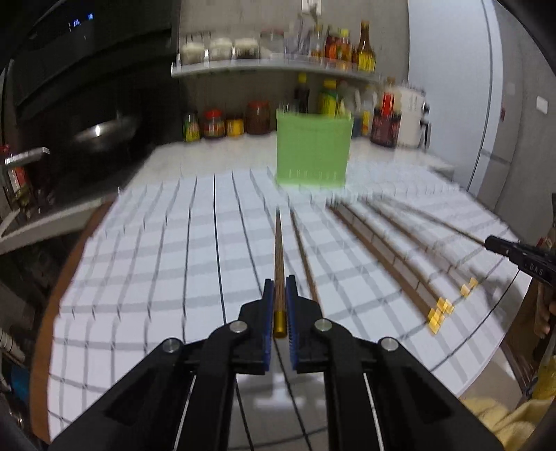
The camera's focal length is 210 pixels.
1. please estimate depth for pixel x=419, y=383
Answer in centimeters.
Maybe 4.3 cm.
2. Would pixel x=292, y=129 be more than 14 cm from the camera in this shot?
yes
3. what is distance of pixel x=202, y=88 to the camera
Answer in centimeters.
Around 62.9 cm.
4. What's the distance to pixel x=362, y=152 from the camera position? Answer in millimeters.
Pixel x=362, y=152 sits about 626 mm away.
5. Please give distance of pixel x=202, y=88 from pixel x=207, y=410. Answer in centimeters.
87.4 cm or so.
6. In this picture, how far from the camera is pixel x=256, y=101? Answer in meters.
0.716 m from the camera.
